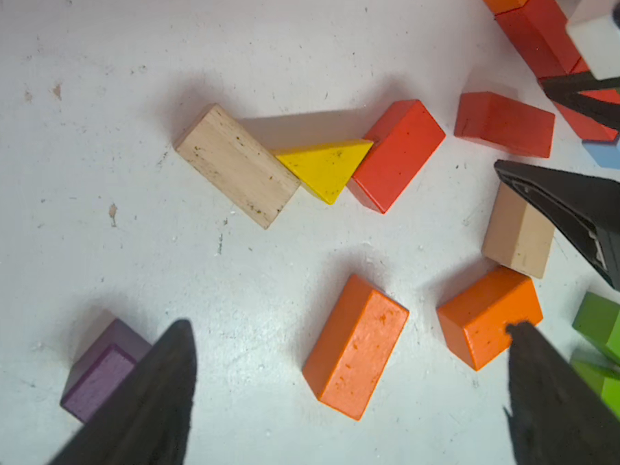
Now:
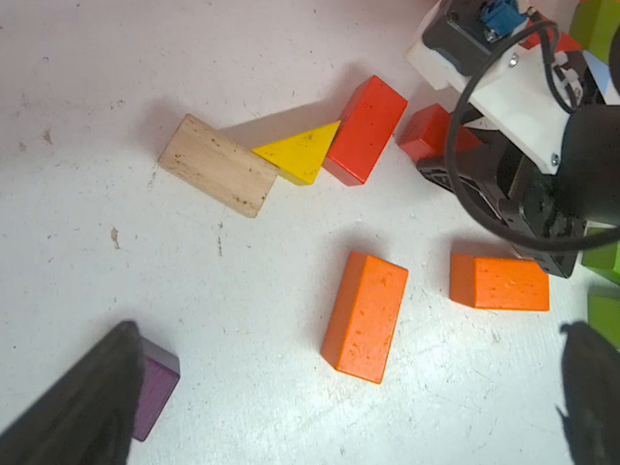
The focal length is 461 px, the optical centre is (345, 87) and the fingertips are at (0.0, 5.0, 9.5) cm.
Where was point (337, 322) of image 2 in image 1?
[326, 347]
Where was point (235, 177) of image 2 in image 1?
[254, 183]
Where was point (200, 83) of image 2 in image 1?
[231, 64]
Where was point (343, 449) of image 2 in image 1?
out of view
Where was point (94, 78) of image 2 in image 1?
[118, 35]
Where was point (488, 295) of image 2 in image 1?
[483, 348]
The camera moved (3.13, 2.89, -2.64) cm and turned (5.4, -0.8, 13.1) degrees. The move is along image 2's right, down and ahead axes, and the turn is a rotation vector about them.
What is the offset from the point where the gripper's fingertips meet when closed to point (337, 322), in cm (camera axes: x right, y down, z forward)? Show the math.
Match in image 1: (326, 347)
Lens distortion: small
With the camera's turn undone = (326, 347) rotated by (-5.4, 0.8, -13.1) degrees = (400, 404)
Disparity in y = 404 - 322 = 82 px
Pixels from centre = 404 - 87 = 317 px
Depth = (focal length * move down - pixels from centre * move ahead) / disparity = (461 * 2.89 - 317 * (-2.64)) / 82 = (1332.29 - (-836.88)) / 82 = 2169.17 / 82 = 26.5 cm
Right of the camera ≈ -0.4 cm
Down from the camera ≈ 12.7 cm
From the fingertips = (right, down, depth) - fingertips = (-0.4, 12.7, 26.5) - (0.0, 5.0, 9.5) = (-0.4, 7.7, 17.0) cm
Between the fingers? no
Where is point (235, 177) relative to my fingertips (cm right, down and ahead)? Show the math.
Match in image 1: (254, 183)
Lens distortion: small
With the camera's turn undone = (254, 183) rotated by (-5.4, 0.8, -13.1) degrees = (288, 247)
Disparity in y = 247 - 177 = 70 px
Pixels from centre = 247 - 87 = 160 px
Depth = (focal length * move down - pixels from centre * move ahead) / disparity = (461 * 2.89 - 160 * (-2.64)) / 70 = (1332.29 - (-422.4)) / 70 = 1754.69 / 70 = 25.1 cm
Right of the camera ≈ -5.9 cm
Down from the camera ≈ 4.6 cm
From the fingertips = (right, down, depth) - fingertips = (-5.9, 4.6, 25.1) - (0.0, 5.0, 9.5) = (-5.9, -0.4, 15.6) cm
Between the fingers? no
